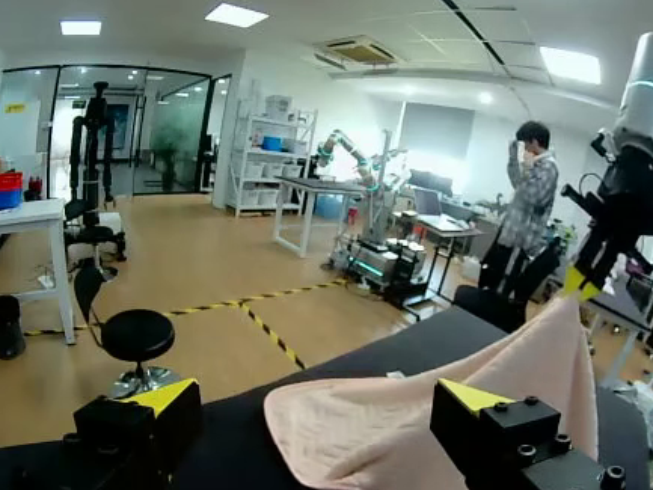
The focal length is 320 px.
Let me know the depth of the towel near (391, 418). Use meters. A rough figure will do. around 0.41 meters
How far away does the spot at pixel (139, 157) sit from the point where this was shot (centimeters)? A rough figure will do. around 442 centimeters
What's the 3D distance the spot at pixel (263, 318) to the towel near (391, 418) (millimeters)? around 1744 millimeters
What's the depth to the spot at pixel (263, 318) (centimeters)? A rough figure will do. around 206 centimeters
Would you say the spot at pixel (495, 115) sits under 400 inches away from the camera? yes
